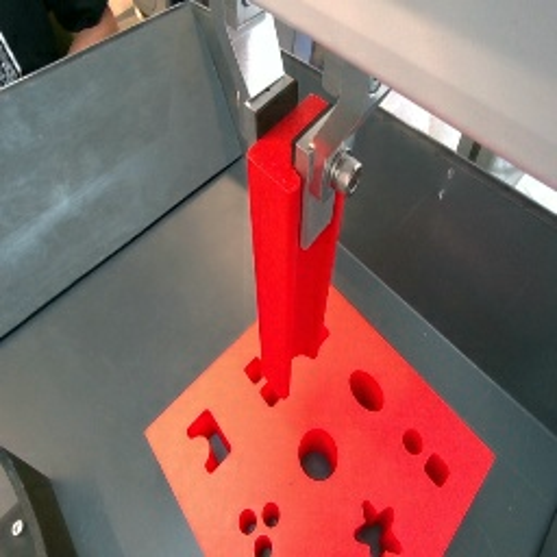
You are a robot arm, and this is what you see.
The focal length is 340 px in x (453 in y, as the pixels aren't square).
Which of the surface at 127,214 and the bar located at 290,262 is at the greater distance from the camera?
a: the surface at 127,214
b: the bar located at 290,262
a

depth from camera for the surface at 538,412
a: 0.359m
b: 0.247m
a

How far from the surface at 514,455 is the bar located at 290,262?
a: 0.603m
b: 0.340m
b

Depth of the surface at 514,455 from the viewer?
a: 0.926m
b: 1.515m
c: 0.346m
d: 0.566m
c

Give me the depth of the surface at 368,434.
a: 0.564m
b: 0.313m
b

